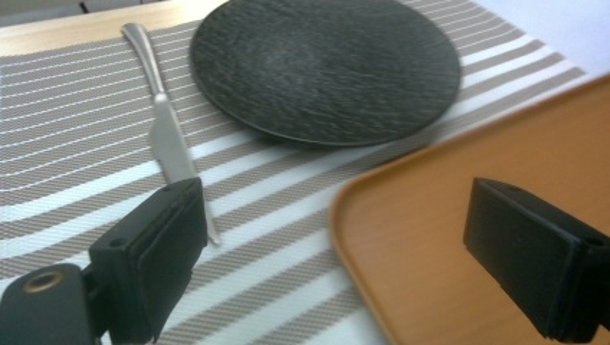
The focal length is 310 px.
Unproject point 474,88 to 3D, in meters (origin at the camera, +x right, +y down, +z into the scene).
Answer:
(0.140, -0.070, 0.257)

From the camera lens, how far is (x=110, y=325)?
0.062 meters

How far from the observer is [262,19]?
10.79 inches

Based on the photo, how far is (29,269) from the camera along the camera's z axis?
15.2 centimetres

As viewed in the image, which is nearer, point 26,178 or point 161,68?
point 26,178

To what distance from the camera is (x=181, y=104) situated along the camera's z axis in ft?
0.747

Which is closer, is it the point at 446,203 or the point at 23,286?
the point at 23,286

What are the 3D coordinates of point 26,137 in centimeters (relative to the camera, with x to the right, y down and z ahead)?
(-18.0, -2.3, 20.1)

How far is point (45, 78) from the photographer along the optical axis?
23.4 centimetres

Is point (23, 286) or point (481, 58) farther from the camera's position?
point (481, 58)

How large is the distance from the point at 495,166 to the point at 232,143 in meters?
0.176

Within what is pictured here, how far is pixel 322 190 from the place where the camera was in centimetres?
19.1

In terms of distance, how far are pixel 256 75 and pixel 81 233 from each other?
15.1 centimetres

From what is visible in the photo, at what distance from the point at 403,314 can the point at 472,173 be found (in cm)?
10.5

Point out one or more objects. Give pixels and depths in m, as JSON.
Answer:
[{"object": "knife", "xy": [161, 130], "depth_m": 0.212}]

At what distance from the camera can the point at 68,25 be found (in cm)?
31.3

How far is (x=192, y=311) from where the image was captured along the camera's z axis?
0.147m

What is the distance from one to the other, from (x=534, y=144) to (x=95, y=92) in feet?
1.053
